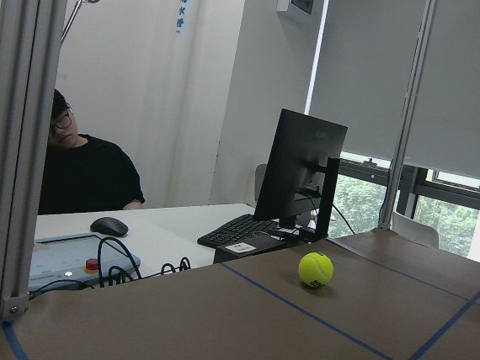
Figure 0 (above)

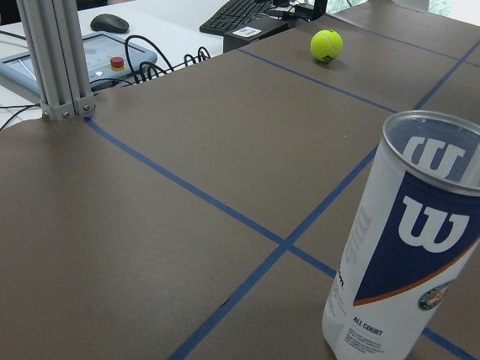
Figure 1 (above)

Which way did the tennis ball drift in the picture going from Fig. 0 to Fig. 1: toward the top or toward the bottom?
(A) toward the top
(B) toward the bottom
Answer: (A)
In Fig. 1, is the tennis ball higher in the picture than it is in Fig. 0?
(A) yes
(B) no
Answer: (A)
